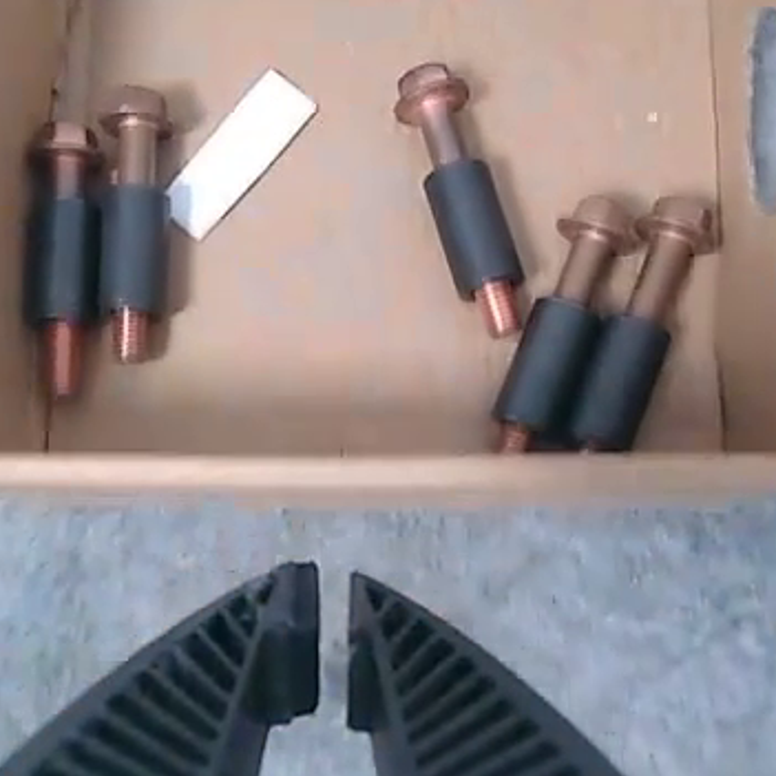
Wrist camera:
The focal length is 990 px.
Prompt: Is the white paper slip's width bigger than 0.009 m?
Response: Yes.

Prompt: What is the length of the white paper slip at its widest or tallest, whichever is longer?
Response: The longest side of the white paper slip is approximately 0.052 m.

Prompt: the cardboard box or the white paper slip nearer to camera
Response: Between the cardboard box and the white paper slip, the lens is nearest to the cardboard box.

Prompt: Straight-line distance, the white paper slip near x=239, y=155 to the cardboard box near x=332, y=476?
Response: Taking depth into account, the white paper slip and the cardboard box are 0.126 m apart.

